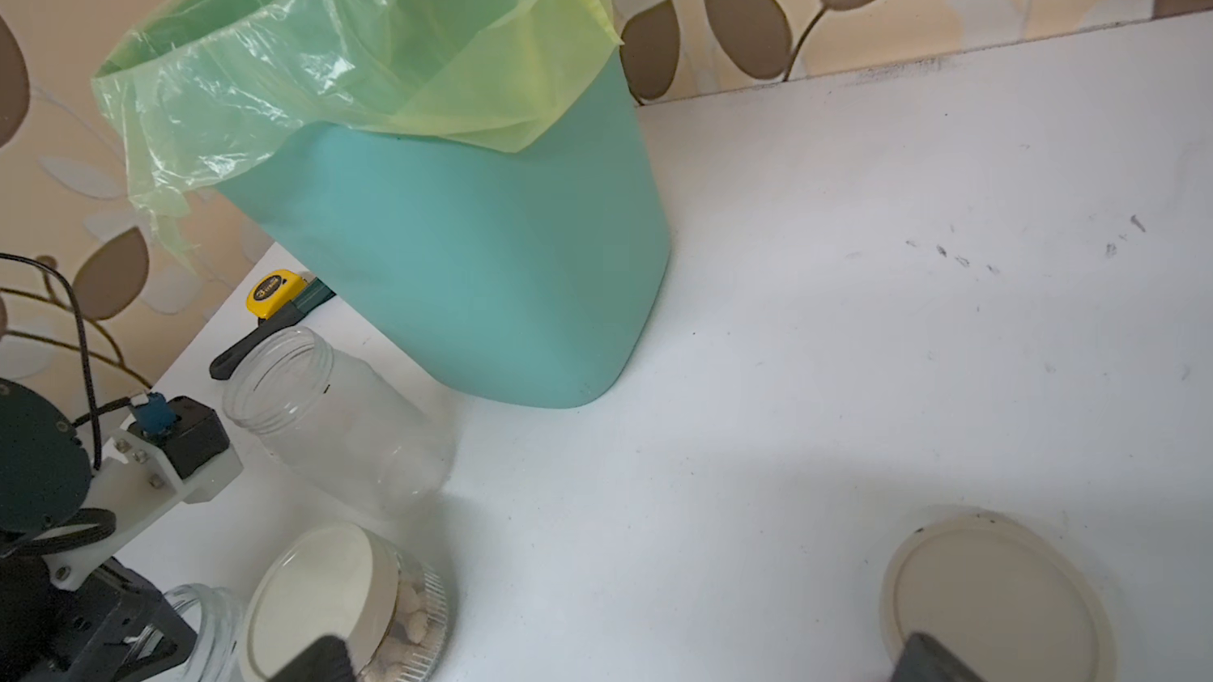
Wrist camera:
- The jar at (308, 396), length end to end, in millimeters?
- around 141 millimeters
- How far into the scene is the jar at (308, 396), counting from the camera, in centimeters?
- around 30.3 centimeters
